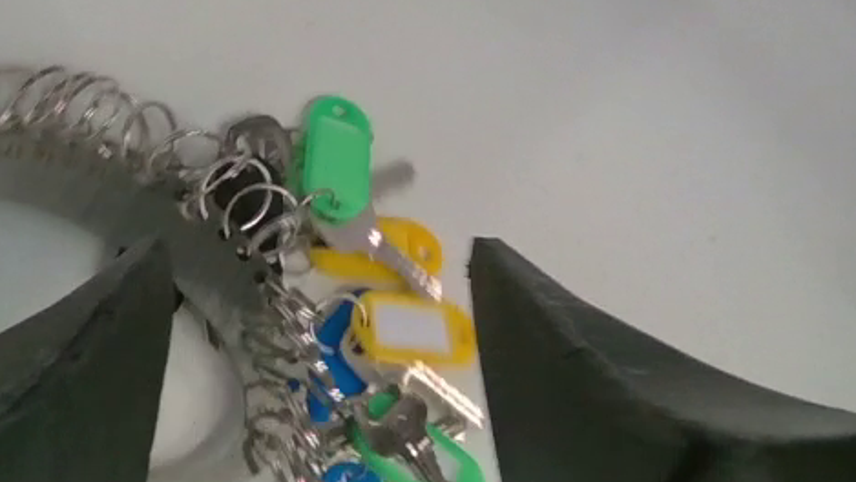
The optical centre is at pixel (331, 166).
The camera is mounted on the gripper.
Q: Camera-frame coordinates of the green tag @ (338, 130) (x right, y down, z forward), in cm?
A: [0.2, -1.1, 25.7]
